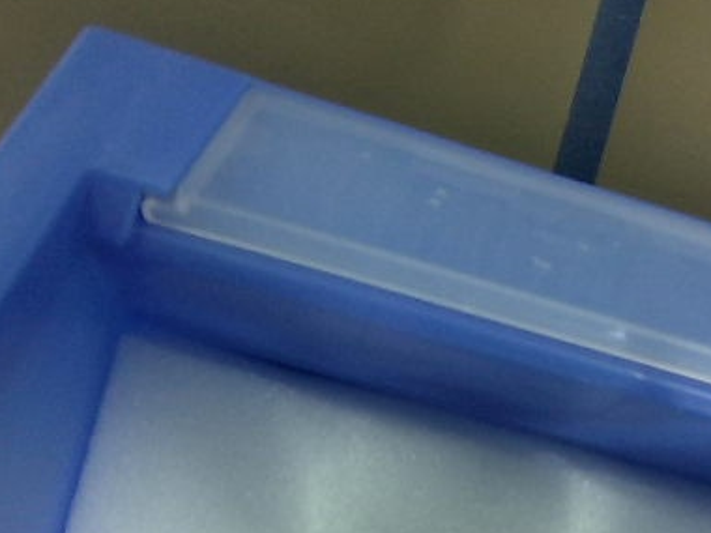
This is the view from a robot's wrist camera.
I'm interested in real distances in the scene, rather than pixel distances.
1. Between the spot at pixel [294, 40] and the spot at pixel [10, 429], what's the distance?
Approximately 10.7 centimetres.
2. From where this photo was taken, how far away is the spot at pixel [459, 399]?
Approximately 16.2 centimetres.
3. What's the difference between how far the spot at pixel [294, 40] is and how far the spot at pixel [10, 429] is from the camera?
Approximately 7.0 centimetres.
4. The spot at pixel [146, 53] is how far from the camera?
Approximately 14.7 centimetres.
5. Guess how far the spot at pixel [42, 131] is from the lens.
Approximately 13.1 centimetres.
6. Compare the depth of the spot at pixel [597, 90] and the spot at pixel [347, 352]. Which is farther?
The spot at pixel [597, 90].
